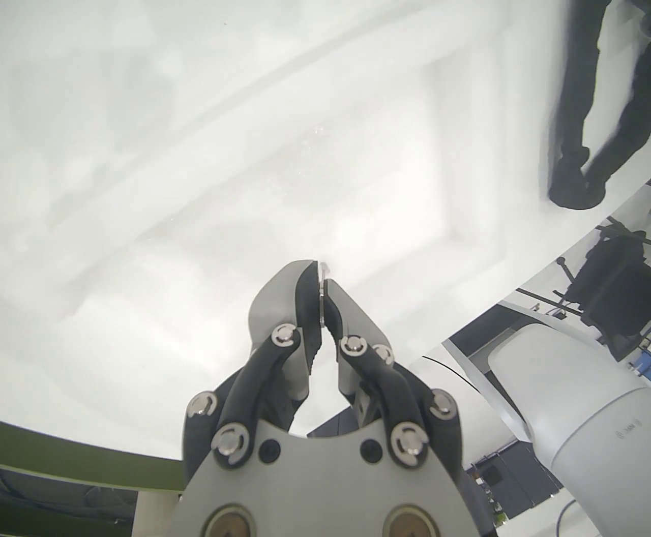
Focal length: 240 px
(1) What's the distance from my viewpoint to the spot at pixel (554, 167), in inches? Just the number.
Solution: 8.2
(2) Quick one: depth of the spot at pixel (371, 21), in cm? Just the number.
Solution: 11.2
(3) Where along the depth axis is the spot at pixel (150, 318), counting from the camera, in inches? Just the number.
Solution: 6.0
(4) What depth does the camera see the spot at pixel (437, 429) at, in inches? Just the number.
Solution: 2.6
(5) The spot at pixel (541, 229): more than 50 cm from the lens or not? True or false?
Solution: False
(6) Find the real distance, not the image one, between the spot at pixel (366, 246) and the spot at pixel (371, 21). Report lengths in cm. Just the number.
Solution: 12.3
